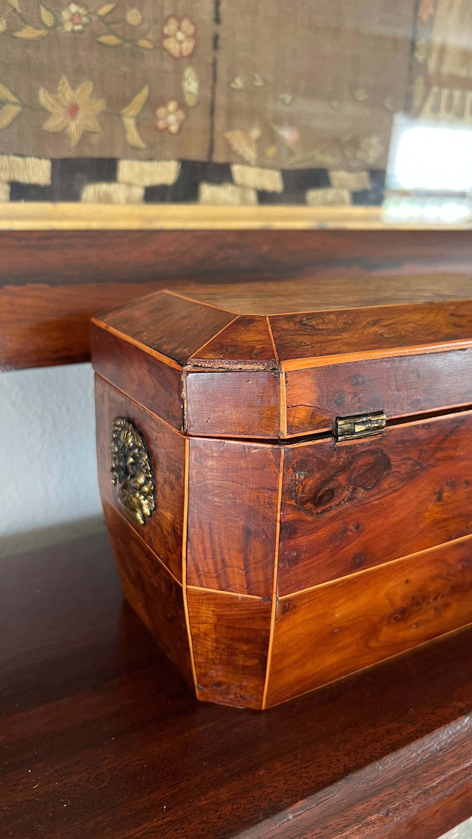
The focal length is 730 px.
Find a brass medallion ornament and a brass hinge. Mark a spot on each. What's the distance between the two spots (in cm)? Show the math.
Brass medallion ornament: at (132, 471), depth ≈ 37.7 cm
Brass hinge: at (359, 426), depth ≈ 34.4 cm
Difference in the image plane ≈ 11.3 cm
Depth difference = 37.7 − 34.4 = 3.3 cm
Straight-line distance = √(difference in the image plane² + depth difference²) = √(11.3² + 3.3²) = 11.8 cm
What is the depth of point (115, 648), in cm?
42.5
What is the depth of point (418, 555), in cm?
39.7
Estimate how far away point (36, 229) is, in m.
0.44
